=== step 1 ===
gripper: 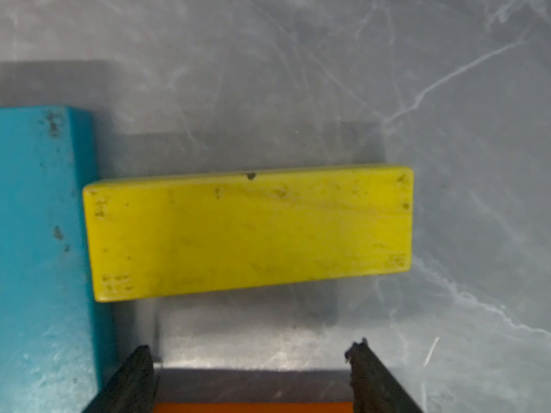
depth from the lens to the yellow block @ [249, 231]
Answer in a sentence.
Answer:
The z-distance from the camera to the yellow block @ [249, 231] is 8.6 centimeters.
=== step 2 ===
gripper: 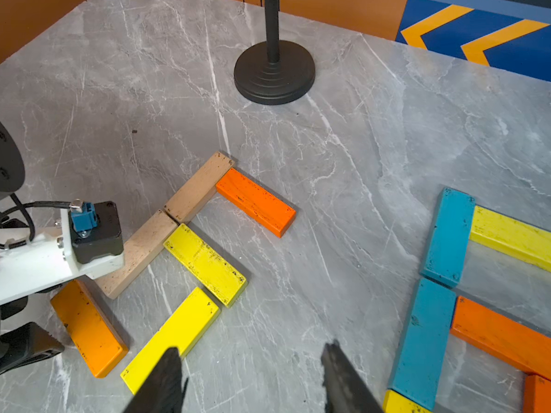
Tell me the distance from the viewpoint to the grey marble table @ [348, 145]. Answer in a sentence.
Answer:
In camera coordinates, the grey marble table @ [348, 145] has a depth of 38.1 centimeters.
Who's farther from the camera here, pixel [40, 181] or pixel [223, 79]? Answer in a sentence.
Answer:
Between pixel [40, 181] and pixel [223, 79], the object deeper in the scene is pixel [223, 79].
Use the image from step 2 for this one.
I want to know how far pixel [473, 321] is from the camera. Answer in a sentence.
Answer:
From the lens, pixel [473, 321] is about 27.4 centimeters away.
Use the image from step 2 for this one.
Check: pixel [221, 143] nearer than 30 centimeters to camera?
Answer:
no
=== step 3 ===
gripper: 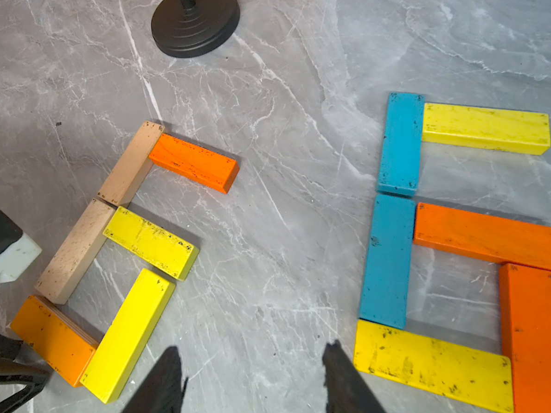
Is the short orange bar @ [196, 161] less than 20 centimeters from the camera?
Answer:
no
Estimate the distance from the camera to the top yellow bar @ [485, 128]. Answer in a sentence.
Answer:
Judging by eye, the top yellow bar @ [485, 128] is 26.6 centimeters from the camera.
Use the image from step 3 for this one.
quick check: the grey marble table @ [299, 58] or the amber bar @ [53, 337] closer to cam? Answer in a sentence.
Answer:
Depth-wise, of the grey marble table @ [299, 58] and the amber bar @ [53, 337], the nearer is the amber bar.
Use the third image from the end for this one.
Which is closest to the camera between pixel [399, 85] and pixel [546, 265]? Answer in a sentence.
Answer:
Comparing how far pixel [399, 85] and pixel [546, 265] are from the camera, the nearer is pixel [399, 85].
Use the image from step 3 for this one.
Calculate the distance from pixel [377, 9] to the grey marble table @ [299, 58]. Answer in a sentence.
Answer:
Pixel [377, 9] and the grey marble table @ [299, 58] are 10.4 centimeters apart.
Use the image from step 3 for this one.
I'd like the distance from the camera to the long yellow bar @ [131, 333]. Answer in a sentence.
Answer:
The depth of the long yellow bar @ [131, 333] is 24.8 centimeters.
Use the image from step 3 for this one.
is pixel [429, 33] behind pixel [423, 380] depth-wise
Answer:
yes
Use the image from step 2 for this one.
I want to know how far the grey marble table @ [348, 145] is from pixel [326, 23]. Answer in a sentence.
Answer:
A straight line from the grey marble table @ [348, 145] to pixel [326, 23] would be 23.7 centimeters long.
